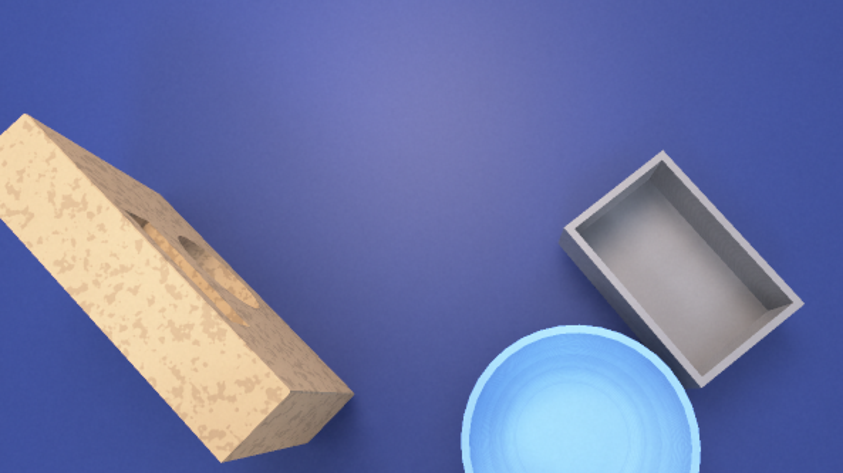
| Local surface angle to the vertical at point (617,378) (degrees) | 46° |
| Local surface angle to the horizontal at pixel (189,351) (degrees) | 0° |
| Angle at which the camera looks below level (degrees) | 74° |
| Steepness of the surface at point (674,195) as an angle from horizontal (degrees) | 89° |
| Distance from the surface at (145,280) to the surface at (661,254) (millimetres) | 199 millimeters |
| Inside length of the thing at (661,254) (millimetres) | 74 millimeters |
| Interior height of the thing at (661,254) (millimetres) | 23 millimeters |
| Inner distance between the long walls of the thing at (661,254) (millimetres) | 46 millimeters |
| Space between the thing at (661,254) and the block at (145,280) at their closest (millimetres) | 110 millimeters |
